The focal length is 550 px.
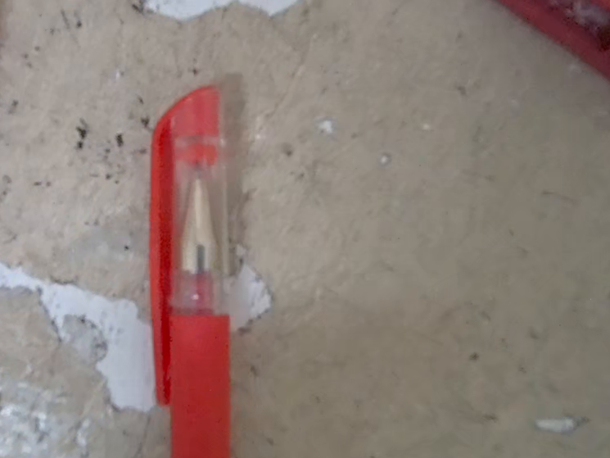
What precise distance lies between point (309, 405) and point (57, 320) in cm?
4.7

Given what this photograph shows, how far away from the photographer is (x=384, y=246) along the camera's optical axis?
0.106 m

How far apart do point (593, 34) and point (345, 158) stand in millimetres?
48

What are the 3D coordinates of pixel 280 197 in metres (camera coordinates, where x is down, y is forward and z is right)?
(-0.005, 0.103, -0.005)

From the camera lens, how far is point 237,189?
101mm

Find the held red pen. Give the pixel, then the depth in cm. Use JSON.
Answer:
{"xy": [201, 397], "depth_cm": 8.8}

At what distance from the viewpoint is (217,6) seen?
0.339ft

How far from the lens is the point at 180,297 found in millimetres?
91

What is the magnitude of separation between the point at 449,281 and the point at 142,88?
65 mm

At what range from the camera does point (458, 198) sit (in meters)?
0.109

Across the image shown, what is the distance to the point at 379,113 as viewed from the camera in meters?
0.108

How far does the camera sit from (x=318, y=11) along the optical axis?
0.351ft

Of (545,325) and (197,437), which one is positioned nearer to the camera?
(197,437)

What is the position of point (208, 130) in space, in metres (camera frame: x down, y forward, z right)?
(-0.016, 0.097, -0.018)

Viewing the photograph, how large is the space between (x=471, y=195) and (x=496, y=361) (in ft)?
0.093

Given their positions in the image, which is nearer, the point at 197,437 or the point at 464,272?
the point at 197,437

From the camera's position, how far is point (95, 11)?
0.099m
